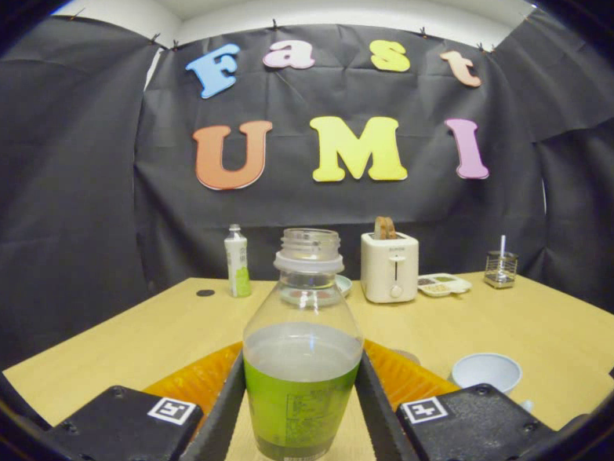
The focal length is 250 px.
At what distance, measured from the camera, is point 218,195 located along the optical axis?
908 mm

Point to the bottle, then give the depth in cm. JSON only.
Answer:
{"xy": [302, 403], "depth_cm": 8.9}

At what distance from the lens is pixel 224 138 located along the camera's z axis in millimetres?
909

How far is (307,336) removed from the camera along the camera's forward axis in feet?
0.324

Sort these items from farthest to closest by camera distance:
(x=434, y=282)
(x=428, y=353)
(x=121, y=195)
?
1. (x=121, y=195)
2. (x=434, y=282)
3. (x=428, y=353)

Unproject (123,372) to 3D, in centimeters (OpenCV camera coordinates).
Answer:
(-27.3, 23.8, 23.6)

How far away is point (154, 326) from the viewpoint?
0.421 m

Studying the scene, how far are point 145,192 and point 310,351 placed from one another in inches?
41.10

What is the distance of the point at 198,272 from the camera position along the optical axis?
0.912 meters

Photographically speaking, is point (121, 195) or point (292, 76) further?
point (292, 76)

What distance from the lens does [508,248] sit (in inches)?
33.04

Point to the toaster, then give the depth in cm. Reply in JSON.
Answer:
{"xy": [390, 268], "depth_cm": 55.4}

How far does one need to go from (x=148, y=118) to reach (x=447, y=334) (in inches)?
52.56

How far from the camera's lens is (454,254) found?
0.861 m

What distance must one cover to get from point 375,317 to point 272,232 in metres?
0.524

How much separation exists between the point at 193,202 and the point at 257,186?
261 millimetres

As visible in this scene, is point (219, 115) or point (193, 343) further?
point (219, 115)

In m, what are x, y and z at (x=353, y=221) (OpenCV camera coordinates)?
(0.163, -0.035, 0.881)

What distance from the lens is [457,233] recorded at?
33.85 inches
